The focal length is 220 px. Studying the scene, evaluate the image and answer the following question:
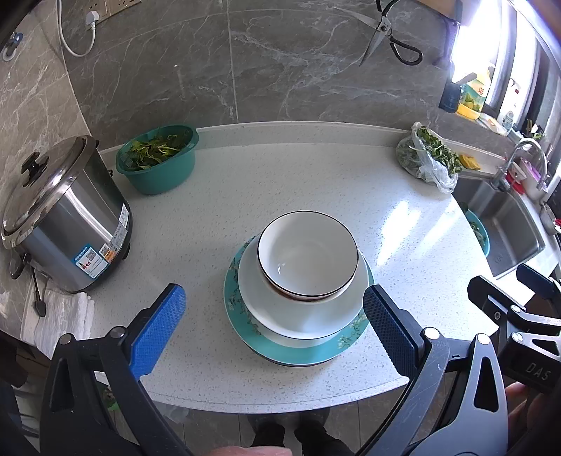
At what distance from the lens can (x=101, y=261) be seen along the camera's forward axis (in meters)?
0.253

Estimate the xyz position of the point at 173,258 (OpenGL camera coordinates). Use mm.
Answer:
(-167, -53, -327)

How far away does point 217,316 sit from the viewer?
0.275 metres

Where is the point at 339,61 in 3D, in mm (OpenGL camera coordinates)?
(137, 350, -348)

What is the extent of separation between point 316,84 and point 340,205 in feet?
0.892

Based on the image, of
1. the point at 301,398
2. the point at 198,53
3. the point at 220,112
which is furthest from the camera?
the point at 220,112

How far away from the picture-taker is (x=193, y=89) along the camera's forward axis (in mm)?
373

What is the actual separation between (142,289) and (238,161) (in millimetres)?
337

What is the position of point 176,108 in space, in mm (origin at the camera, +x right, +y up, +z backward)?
(-223, 267, -402)

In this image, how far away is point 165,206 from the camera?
392 millimetres

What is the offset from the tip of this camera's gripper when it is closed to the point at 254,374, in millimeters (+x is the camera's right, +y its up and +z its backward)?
(-26, -153, -97)

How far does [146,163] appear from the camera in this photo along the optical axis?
0.376m

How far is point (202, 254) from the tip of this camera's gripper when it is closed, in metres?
0.234

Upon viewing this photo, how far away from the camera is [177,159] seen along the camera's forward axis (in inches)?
14.52

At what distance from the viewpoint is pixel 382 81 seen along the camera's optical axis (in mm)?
380

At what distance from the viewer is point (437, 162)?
40.1cm

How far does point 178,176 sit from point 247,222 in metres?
0.177

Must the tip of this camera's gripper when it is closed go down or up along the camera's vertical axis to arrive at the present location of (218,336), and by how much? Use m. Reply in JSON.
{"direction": "down", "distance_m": 0.112}

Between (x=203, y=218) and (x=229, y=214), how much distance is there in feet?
0.156

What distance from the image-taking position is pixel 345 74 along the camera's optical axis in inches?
14.73

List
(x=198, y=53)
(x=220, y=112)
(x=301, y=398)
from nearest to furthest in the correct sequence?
(x=301, y=398) → (x=198, y=53) → (x=220, y=112)

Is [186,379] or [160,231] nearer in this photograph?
[186,379]

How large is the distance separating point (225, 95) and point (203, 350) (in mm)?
475

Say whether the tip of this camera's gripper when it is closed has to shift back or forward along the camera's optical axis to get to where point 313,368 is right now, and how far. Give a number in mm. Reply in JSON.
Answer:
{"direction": "forward", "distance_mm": 103}

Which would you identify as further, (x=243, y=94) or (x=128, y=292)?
(x=243, y=94)

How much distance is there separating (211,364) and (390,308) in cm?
24.6

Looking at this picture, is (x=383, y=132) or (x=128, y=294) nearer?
(x=128, y=294)
